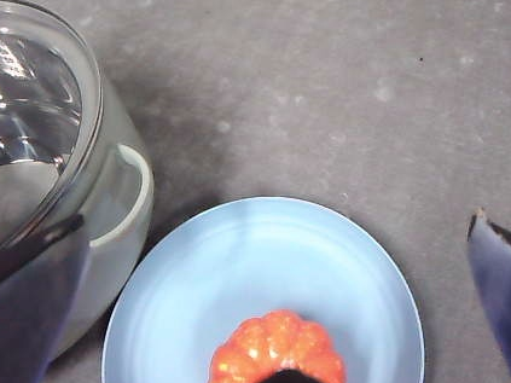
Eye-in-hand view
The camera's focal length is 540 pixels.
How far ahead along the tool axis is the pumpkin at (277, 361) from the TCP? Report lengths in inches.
4.7in
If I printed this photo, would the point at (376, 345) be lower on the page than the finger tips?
yes
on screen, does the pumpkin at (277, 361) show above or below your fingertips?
below
